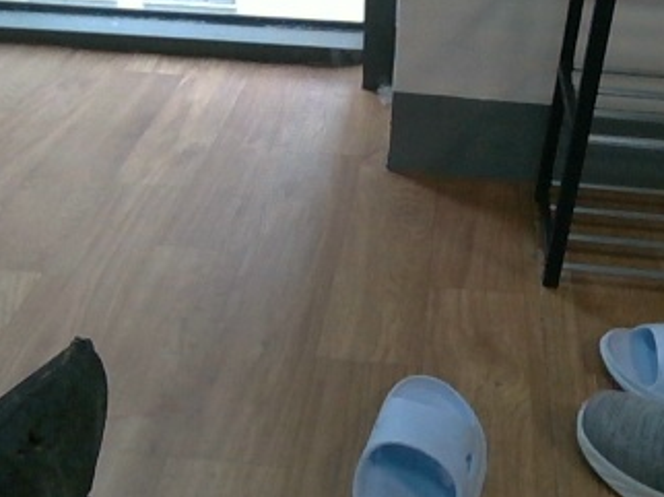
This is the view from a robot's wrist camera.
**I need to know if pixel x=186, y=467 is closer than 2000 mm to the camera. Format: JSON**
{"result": true}

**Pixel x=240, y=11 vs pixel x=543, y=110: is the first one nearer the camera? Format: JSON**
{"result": false}

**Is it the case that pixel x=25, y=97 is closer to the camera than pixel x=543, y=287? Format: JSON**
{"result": false}

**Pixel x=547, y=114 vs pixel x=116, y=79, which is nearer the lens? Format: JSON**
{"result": "pixel x=547, y=114"}

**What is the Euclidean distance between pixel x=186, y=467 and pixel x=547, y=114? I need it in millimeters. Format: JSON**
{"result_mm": 603}

